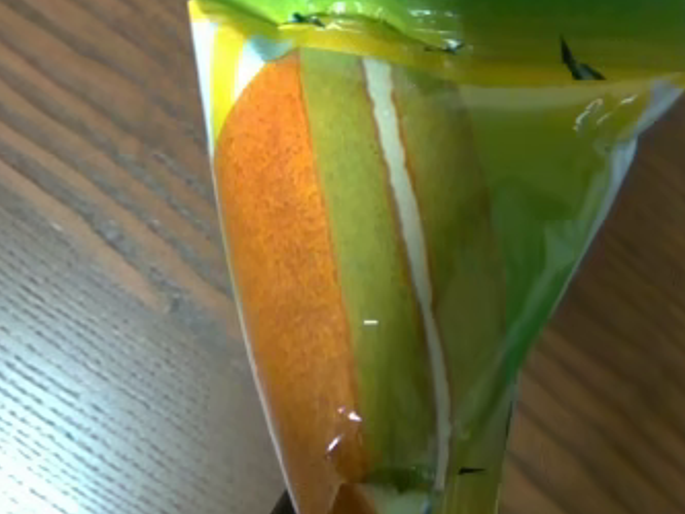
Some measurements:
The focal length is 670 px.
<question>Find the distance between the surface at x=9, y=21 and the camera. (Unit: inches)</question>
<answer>Approximately 8.1 inches</answer>
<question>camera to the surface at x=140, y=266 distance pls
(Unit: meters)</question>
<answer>Approximately 0.215 meters</answer>
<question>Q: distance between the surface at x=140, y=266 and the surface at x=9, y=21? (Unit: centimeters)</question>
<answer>Approximately 8.5 centimeters</answer>
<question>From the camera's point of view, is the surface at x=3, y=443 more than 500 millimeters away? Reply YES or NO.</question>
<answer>NO</answer>
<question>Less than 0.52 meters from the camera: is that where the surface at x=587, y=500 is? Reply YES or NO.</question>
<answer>YES</answer>
